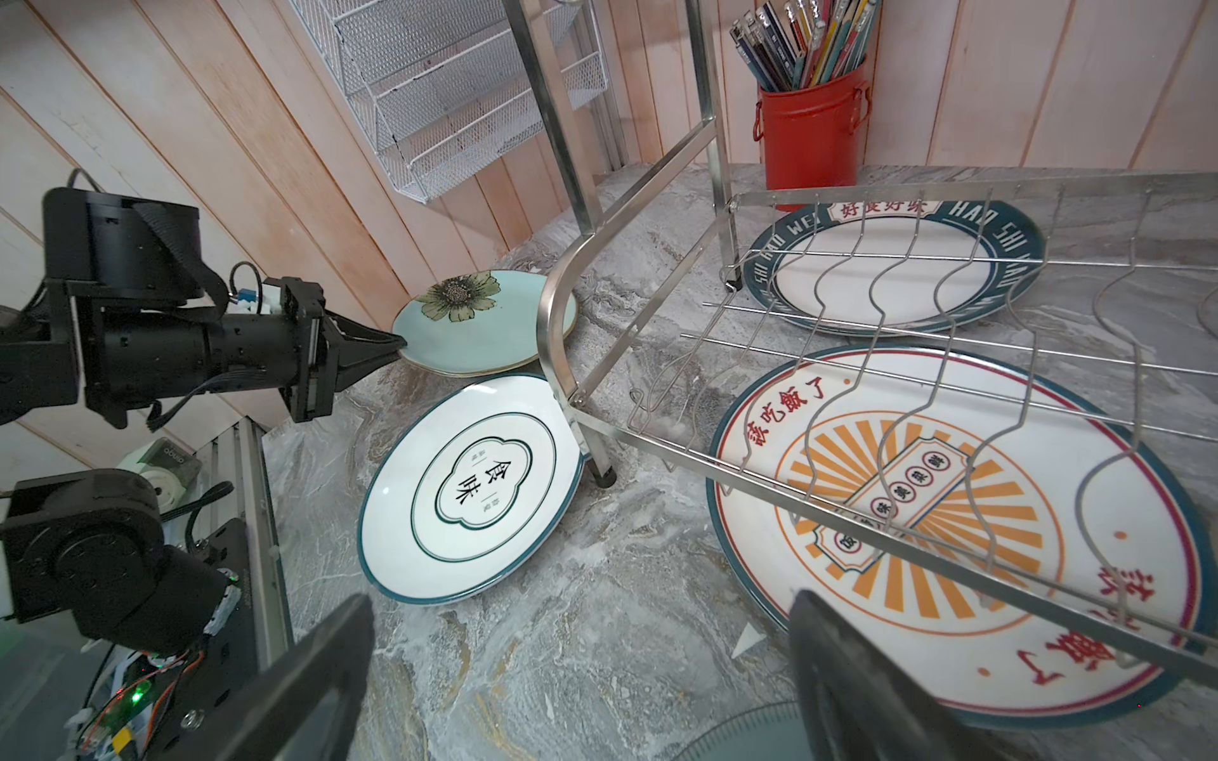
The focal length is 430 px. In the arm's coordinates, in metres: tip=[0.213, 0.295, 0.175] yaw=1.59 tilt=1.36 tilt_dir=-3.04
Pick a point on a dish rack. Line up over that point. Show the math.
Dish rack: pixel (658, 342)
Spot straight below the gripper: below the picture
Gap right in the picture ~ 0.027 m
Gap up in the picture ~ 0.288 m
Picture right, in the arm's axes = (cos(yaw), sin(yaw)) = (cos(1.59), sin(1.59)) = (-0.019, 1.000)
Picture up, in the arm's axes = (-sin(yaw), cos(yaw)) = (-1.000, -0.019)
Move = gap right * picture right + gap up * picture up = 0.027 * (-0.019, 1.000) + 0.288 * (-1.000, -0.019) = (-0.289, 0.022) m
New position = tip + move = (0.213, 0.295) + (-0.289, 0.022) = (-0.076, 0.317) m
Length of the move = sqrt((-0.289)**2 + 0.022**2) = 0.290 m
Lined up to begin with (within 0.02 m)? 0.290 >= 0.02, so no
